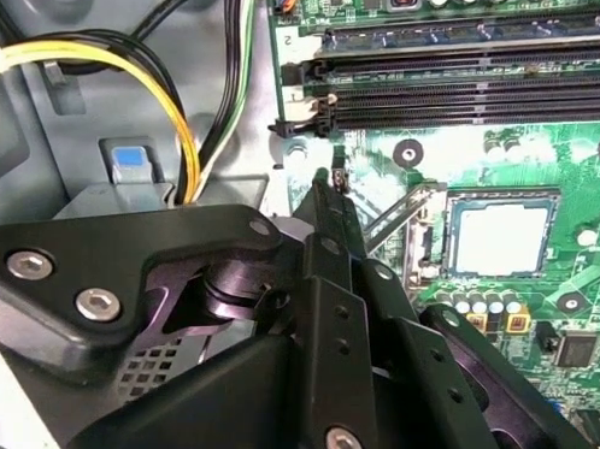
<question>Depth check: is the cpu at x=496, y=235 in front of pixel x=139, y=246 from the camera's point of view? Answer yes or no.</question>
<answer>no</answer>
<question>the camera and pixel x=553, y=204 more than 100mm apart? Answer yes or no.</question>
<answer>yes</answer>
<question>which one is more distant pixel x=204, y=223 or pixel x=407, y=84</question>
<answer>pixel x=407, y=84</answer>
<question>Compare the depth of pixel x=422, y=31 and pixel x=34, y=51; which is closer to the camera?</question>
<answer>pixel x=34, y=51</answer>
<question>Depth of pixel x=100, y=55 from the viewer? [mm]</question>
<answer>131mm</answer>
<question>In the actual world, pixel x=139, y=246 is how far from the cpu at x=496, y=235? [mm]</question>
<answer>155mm</answer>
